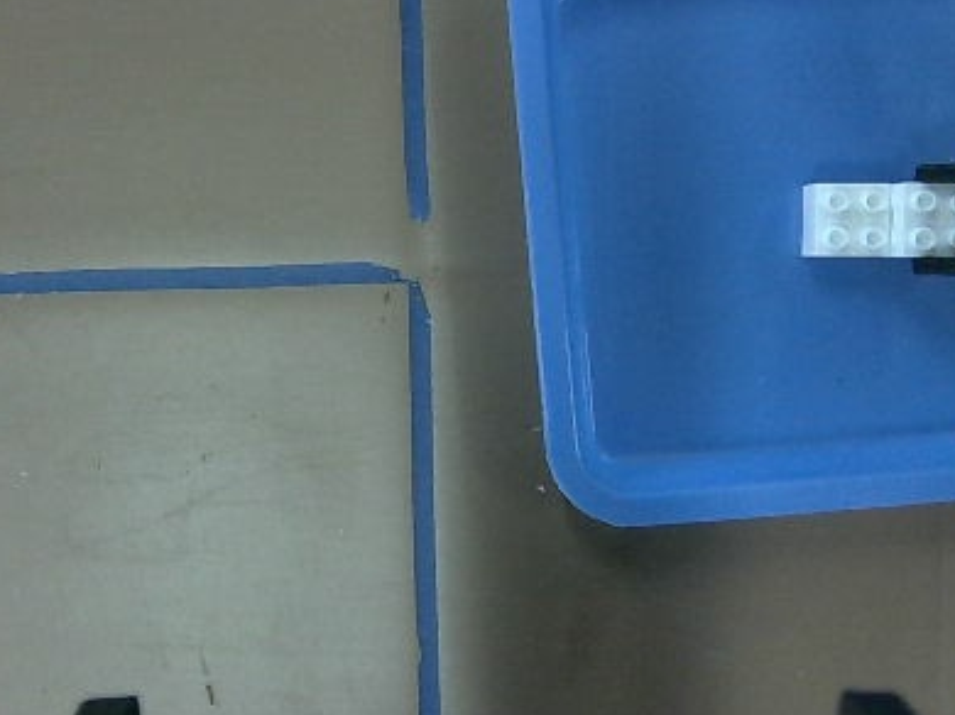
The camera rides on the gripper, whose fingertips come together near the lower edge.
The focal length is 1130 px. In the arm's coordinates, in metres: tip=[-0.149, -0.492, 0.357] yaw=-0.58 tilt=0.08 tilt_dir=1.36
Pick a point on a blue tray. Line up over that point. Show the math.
Blue tray: at (726, 55)
Going straight down, the gripper lands at: (459, 398)
Gap right in the image ≈ 0.123 m
Gap up in the image ≈ 0.156 m
Image right, in the arm's axes = (cos(yaw), sin(yaw)) = (cos(-0.58), sin(-0.58)) = (0.836, -0.548)
Image up, in the arm's axes = (-sin(yaw), cos(yaw)) = (0.548, 0.836)
Move = gap right * image right + gap up * image up = 0.123 * (0.836, -0.548) + 0.156 * (0.548, 0.836) = (0.188, 0.063) m
New position = tip + move = (-0.149, -0.492) + (0.188, 0.063) = (0.039, -0.429) m
Length of the move = sqrt(0.188^2 + 0.063^2) = 0.198 m
Already lined up (within 0.02 m)? 0.198 >= 0.02, so no
